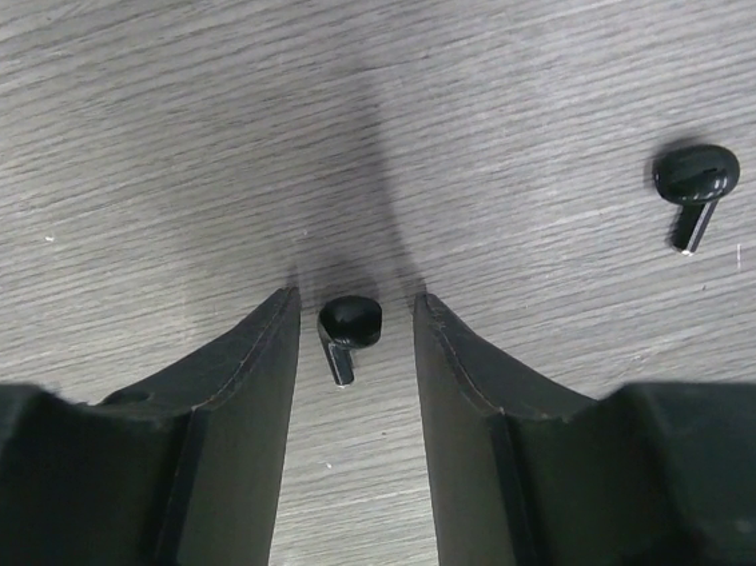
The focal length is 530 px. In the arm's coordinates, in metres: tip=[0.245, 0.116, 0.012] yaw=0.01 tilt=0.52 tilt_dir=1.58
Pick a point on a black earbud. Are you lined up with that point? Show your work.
Black earbud: at (349, 319)
Spot straight below the gripper: (354, 307)
Error right in the picture ≈ -0.002 m
Error up in the picture ≈ -0.002 m
Picture right, in the arm's axes = (cos(yaw), sin(yaw)) = (cos(0.01), sin(0.01)) = (1.000, 0.010)
Picture up, in the arm's axes = (-sin(yaw), cos(yaw)) = (-0.010, 1.000)
Move = error right · picture right + error up · picture up = -0.002 · (1.000, 0.010) + (-0.002) · (-0.010, 1.000) = (-0.002, -0.002) m
New position = tip + move = (0.245, 0.116) + (-0.002, -0.002) = (0.243, 0.114) m
Distance to move = √((-0.002)² + (-0.002)²) = 0.003 m
Lined up (within 0.02 m)? 0.003 < 0.02, so yes
